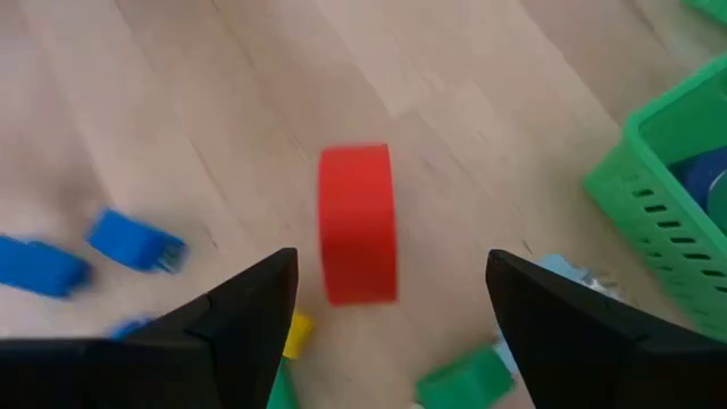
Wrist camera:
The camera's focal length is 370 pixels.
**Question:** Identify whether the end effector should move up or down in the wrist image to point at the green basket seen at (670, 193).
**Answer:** up

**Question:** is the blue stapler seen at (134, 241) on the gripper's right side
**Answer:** No.

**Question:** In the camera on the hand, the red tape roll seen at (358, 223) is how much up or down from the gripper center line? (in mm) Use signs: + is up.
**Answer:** +9

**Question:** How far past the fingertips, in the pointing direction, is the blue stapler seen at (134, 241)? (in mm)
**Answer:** 43

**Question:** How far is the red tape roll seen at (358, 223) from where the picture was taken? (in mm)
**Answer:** 117

